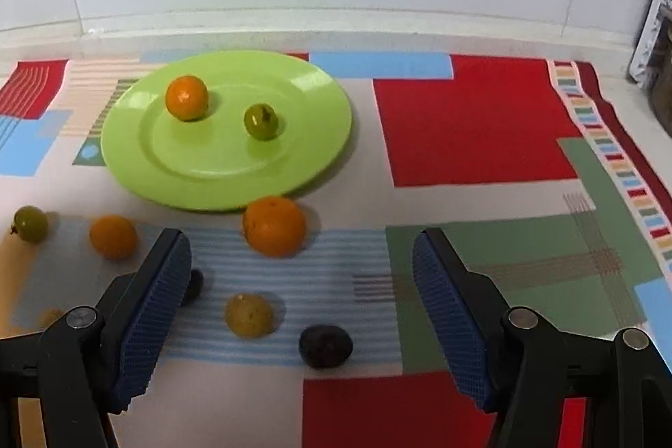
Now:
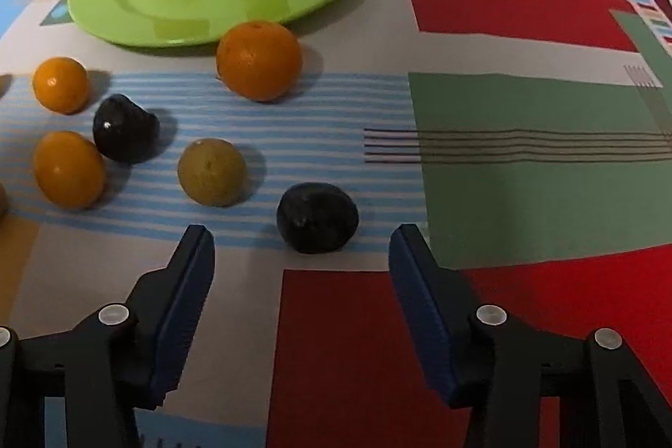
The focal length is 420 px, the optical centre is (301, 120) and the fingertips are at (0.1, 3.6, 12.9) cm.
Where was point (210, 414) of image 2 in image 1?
out of view
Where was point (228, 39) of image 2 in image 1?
[252, 214]
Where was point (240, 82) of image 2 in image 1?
[262, 247]
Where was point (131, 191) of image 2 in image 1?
[185, 326]
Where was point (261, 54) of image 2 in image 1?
[277, 226]
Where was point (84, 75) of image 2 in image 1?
[134, 232]
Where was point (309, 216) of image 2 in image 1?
[320, 346]
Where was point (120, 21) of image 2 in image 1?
[151, 176]
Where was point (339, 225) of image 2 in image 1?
[340, 351]
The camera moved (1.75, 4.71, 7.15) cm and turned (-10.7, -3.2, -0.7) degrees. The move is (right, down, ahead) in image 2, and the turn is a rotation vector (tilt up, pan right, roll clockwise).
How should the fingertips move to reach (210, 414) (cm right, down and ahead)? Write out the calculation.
Same point in image 1: out of view, so can't triangulate
Estimated depth ≈ 11.2 cm
Right of the camera ≈ -3.0 cm
Down from the camera ≈ 9.7 cm
Offset = (right, down, depth) − fingertips = (-3.0, 9.7, 11.2) − (0.1, 3.6, 12.9) = (-3.1, 6.1, -1.7) cm
Between the fingers? no
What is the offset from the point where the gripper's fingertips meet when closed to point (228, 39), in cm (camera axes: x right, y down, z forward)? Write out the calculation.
Same point in image 1: (252, 214)
Lens distortion: small
Without the rotation = (252, 214) rotated by (10.7, 3.2, 0.7) degrees = (276, 133)
Disparity in y = 133 − 39 = 94 px
Pixels from centre = 133 − 120 = 13 px
Depth = (focal length × move down − pixels from centre × move ahead) ÷ disparity = (420 × 4.71 − 13 × 7.15) ÷ 94 = (1978.2 − 92.95) ÷ 94 = 1885.25 ÷ 94 = 20.1 cm
Right of the camera ≈ -3.6 cm
Down from the camera ≈ -4.0 cm
Offset = (right, down, depth) − fingertips = (-3.6, -4.0, 20.1) − (0.1, 3.6, 12.9) = (-3.7, -7.6, 7.2) cm
Between the fingers? no
